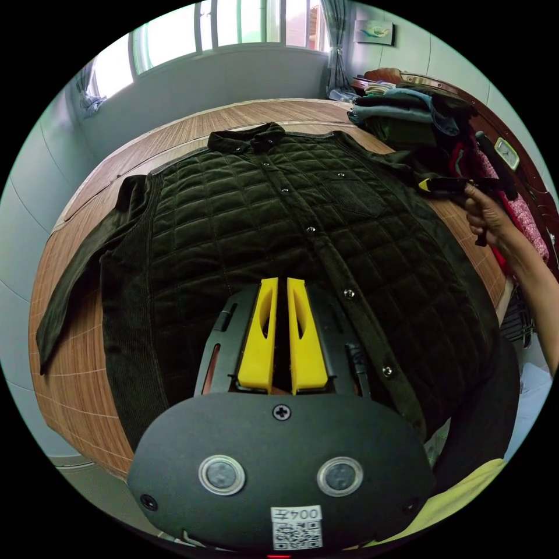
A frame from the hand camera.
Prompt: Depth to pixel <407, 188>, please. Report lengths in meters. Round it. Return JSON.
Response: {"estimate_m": 0.24}

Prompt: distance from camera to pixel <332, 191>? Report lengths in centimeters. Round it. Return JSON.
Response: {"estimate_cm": 22}

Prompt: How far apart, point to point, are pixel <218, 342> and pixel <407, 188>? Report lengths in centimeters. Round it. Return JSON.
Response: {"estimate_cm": 41}

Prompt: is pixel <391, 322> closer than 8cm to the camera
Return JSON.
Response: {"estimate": false}

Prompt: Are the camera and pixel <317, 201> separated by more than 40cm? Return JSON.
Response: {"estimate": false}

